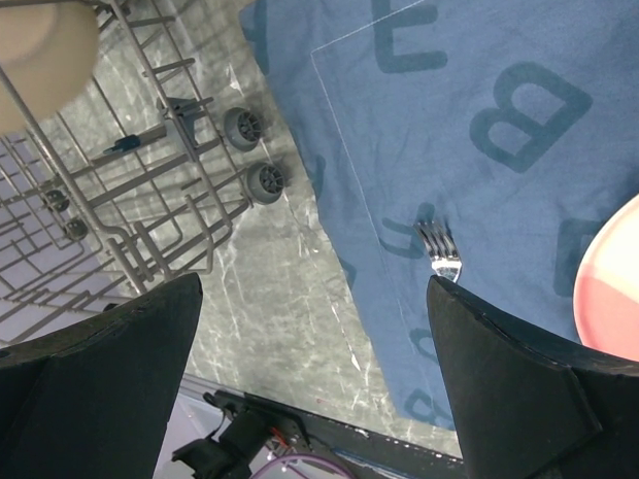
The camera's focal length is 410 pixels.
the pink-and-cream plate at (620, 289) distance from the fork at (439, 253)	110 millimetres
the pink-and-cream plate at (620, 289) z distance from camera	231 millimetres
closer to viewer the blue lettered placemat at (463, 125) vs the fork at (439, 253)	the blue lettered placemat
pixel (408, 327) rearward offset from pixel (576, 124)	146 millimetres
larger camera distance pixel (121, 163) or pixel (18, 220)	pixel (18, 220)
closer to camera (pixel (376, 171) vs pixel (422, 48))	pixel (422, 48)
